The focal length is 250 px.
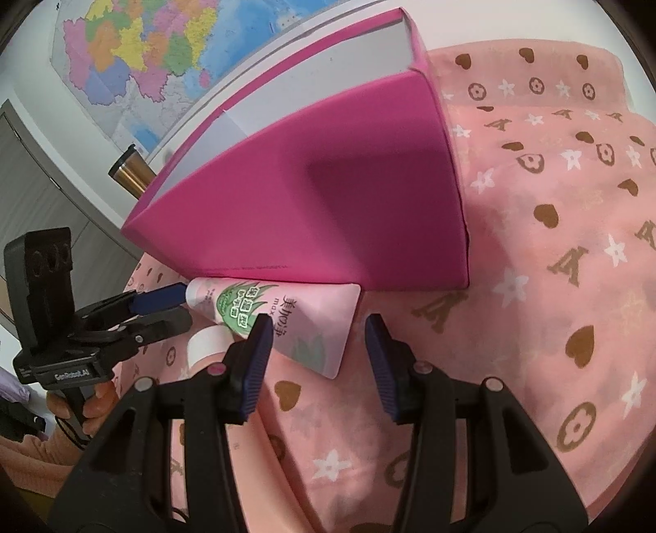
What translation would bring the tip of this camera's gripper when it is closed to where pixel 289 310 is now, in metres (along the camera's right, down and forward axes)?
(-0.017, -0.007, 0.008)

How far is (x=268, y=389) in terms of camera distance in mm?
134

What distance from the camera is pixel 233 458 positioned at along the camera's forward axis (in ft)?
0.30

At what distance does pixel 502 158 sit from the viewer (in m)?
0.13

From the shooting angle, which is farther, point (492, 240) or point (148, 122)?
point (148, 122)

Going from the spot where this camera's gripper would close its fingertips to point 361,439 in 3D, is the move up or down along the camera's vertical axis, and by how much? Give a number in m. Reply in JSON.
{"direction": "down", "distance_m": 0.046}

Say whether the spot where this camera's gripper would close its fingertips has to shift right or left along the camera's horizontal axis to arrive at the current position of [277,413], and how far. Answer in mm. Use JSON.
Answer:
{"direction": "left", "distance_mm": 24}

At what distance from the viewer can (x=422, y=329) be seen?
10.9cm

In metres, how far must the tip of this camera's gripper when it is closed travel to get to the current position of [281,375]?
0.04

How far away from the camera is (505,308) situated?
8.9 cm

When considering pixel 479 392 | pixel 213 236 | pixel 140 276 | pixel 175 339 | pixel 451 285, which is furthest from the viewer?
pixel 140 276

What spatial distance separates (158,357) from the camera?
21.8 cm

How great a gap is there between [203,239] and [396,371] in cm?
12.5

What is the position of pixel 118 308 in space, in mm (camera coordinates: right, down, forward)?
(-174, 45, 165)

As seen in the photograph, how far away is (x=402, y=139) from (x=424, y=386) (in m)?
0.07

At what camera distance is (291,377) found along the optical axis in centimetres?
13.1

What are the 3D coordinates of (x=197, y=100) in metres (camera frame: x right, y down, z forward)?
(-0.218, -0.282, 0.351)

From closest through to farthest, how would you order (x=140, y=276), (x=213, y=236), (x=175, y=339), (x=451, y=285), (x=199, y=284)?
(x=451, y=285), (x=213, y=236), (x=199, y=284), (x=175, y=339), (x=140, y=276)

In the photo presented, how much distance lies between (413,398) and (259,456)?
0.278 ft

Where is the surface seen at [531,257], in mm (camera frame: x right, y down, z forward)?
(106, 0, 92)

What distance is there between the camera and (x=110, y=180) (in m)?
0.76

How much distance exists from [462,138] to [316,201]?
0.539ft

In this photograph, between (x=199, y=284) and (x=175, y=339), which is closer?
(x=199, y=284)

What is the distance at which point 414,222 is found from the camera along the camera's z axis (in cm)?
7.9

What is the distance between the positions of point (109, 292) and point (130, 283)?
102.5cm

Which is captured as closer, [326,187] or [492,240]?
[326,187]
